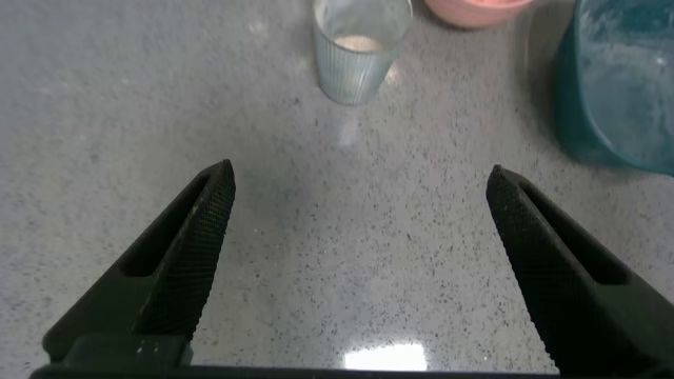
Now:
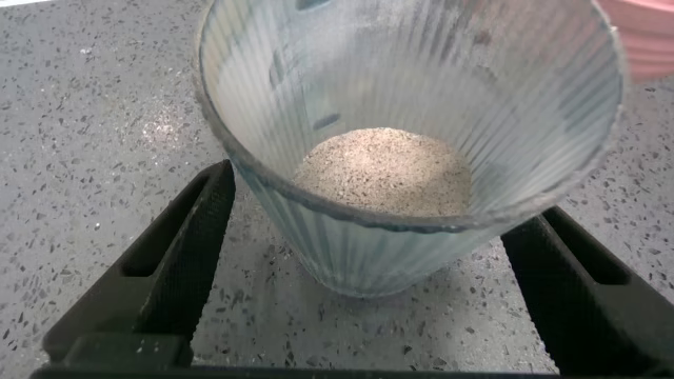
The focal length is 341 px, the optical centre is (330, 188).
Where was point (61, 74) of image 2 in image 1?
out of view
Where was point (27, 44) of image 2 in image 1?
out of view
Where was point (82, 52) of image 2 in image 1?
out of view
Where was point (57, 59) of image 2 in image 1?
out of view
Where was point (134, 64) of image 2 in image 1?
out of view
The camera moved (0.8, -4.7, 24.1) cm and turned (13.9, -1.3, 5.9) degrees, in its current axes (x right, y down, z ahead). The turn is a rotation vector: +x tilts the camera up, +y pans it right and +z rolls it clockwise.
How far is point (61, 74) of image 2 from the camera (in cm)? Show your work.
Same point in image 1: out of view, so can't triangulate
Estimated depth ≈ 21.3 cm
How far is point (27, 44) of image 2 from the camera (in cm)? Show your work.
Same point in image 1: out of view, so can't triangulate
Estimated depth ≈ 22.5 cm
